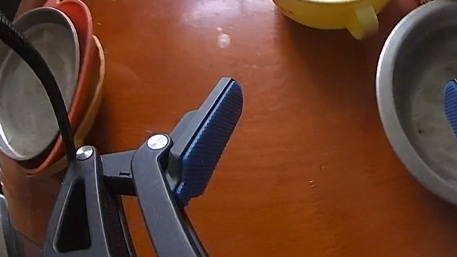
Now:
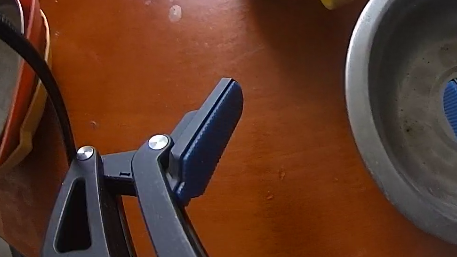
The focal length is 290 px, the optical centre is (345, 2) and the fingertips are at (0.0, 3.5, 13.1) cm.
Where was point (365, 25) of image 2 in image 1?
[389, 50]
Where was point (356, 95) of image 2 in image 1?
[385, 102]
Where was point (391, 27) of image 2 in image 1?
[408, 52]
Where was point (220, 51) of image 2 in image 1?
[267, 72]
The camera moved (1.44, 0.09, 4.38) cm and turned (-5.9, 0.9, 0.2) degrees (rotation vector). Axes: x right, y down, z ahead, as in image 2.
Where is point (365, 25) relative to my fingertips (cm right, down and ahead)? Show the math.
Match in image 1: (389, 50)
Lens distortion: too large to triangulate
Estimated depth ~ 12.0 cm
Right of the camera = (x - centre x) * depth / focal length = (365 - 345) * 12.0 / 290 = 0.8 cm
Down from the camera = (y - centre y) * depth / focal length = (25 - 2) * 12.0 / 290 = 1.0 cm
From the fingertips = (right, down, depth) - fingertips = (0.8, 1.0, 12.0) - (0.0, 3.5, 13.1) = (0.8, -2.5, -1.1) cm
If I closed now, would that point be between the fingertips? no
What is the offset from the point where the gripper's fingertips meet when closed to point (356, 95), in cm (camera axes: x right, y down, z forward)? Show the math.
Match in image 1: (385, 102)
Lens distortion: too large to triangulate
Estimated depth ~ 10.1 cm
Right of the camera ~ 0.4 cm
Down from the camera ~ 3.4 cm
From the fingertips = (right, down, depth) - fingertips = (0.4, 3.4, 10.1) - (0.0, 3.5, 13.1) = (0.4, -0.1, -3.0) cm
If I closed now, would that point be between the fingertips? maybe
